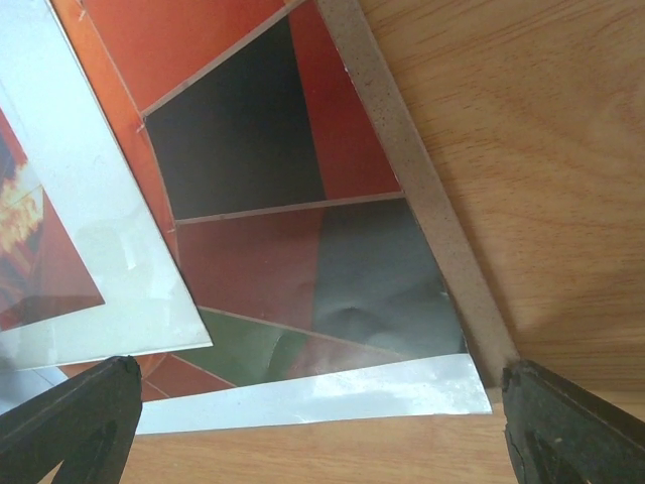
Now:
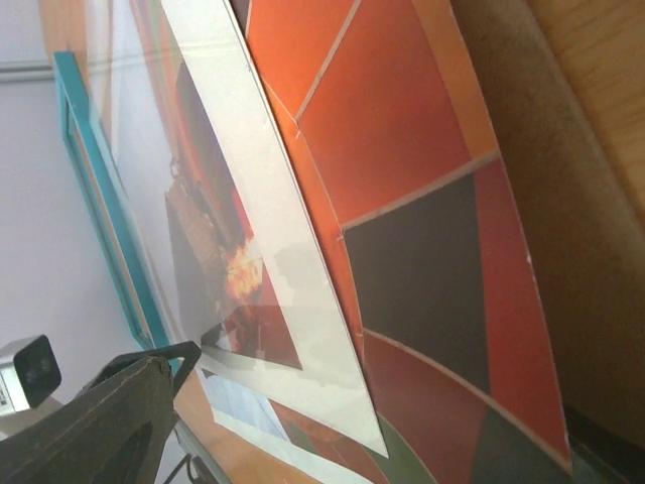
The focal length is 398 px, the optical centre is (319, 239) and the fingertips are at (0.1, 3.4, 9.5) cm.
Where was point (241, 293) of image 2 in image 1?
[13, 244]
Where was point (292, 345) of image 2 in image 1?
[89, 278]
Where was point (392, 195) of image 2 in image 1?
[201, 61]
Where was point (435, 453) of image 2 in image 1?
[271, 304]
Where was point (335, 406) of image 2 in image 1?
[149, 326]
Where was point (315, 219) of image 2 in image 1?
[111, 114]
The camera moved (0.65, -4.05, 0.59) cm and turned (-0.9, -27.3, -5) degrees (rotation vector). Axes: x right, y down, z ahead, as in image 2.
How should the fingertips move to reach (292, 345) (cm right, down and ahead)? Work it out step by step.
In image 1: (89, 278)
Lens distortion: small
Corrected for the turn = (89, 278) rotated by (0.9, 27.3, 5) degrees = (298, 257)
Shift in y = 257 - 345 = -88 px
Pixels from centre = 257 - 239 = 18 px
Depth = (focal length * move down - pixels from centre * move ahead) / shift = (398 * (-4.05) - 18 * 0.59) / (-88) = (-1611.9 - 10.62) / (-88) = -1622.52 / (-88) = 18.4 cm
Right of the camera = (x - centre x) * depth / focal length = (292 - 319) * 18.4 / 398 = -1.2 cm
Down from the camera = (y - centre y) * depth / focal length = (345 - 239) * 18.4 / 398 = 4.9 cm
Offset = (right, down, depth) - fingertips = (-1.2, 4.9, 18.4) - (0.1, 3.4, 9.5) = (-1.3, 1.5, 8.9) cm
Would closing now pinch that exact spot? no
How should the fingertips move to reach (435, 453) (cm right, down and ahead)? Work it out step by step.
In image 1: (271, 304)
Lens distortion: small
Corrected for the turn = (271, 304) rotated by (0.9, 27.3, 5) degrees = (461, 305)
Shift in y = 305 - 453 = -148 px
Pixels from centre = 305 - 239 = 66 px
Depth = (focal length * move down - pixels from centre * move ahead) / shift = (398 * (-4.05) - 66 * 0.59) / (-148) = (-1611.9 - 38.94) / (-148) = -1650.84 / (-148) = 11.2 cm
Right of the camera = (x - centre x) * depth / focal length = (435 - 319) * 11.2 / 398 = 3.3 cm
Down from the camera = (y - centre y) * depth / focal length = (453 - 239) * 11.2 / 398 = 6.0 cm
Offset = (right, down, depth) - fingertips = (3.3, 6.0, 11.2) - (0.1, 3.4, 9.5) = (3.2, 2.6, 1.7) cm
Would closing now pinch that exact spot? no
